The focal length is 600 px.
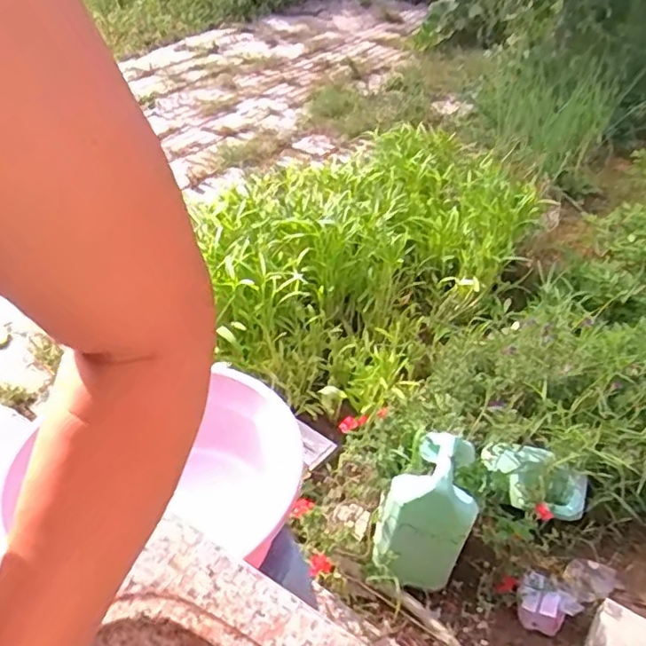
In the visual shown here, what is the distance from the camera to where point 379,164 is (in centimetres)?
240.9

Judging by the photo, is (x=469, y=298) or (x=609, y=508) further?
(x=469, y=298)

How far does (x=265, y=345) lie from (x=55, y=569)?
52.58 inches

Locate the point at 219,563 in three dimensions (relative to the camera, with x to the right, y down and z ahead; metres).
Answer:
(-0.070, 0.163, 0.409)

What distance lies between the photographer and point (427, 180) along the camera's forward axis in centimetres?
215.9

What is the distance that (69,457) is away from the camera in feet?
0.94

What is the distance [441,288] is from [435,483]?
94.1 cm

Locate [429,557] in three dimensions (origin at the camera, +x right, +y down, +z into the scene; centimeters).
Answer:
(20.5, 45.0, 115.3)

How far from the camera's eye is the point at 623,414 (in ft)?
4.38

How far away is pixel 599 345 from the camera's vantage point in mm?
1444

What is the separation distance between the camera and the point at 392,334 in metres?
1.61

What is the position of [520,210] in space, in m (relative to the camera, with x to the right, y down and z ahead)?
(0.615, -0.350, 1.874)

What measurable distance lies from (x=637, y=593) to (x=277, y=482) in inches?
34.46

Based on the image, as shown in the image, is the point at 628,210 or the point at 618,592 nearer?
the point at 618,592

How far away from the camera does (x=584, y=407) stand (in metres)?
1.33

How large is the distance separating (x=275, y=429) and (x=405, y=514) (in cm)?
43.0

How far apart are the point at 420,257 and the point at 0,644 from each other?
1779 mm

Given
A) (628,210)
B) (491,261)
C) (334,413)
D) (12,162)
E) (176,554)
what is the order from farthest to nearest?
(628,210) > (491,261) > (334,413) > (176,554) > (12,162)

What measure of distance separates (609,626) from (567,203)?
6.324 feet

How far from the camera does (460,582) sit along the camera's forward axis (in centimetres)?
124.9

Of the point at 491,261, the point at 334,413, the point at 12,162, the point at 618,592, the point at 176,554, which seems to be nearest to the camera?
the point at 12,162

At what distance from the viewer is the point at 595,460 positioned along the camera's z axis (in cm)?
123.3

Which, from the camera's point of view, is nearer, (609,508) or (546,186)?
(609,508)
